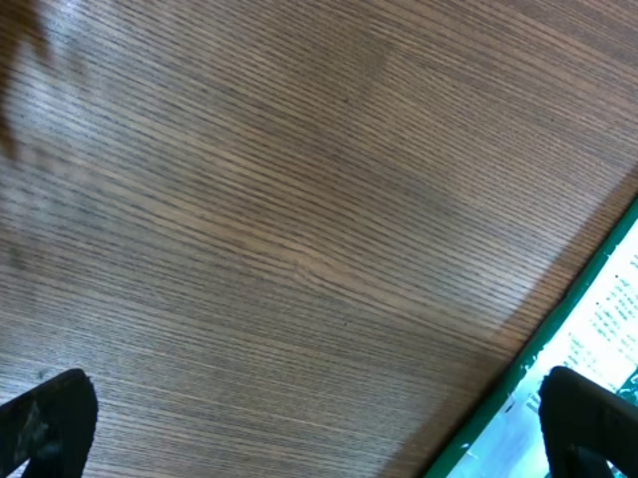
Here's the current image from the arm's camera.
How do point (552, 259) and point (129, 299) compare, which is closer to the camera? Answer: Point (129, 299)
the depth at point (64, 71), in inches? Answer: 5.9 in
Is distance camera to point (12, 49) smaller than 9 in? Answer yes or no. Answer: Yes
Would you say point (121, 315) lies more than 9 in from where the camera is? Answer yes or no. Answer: No
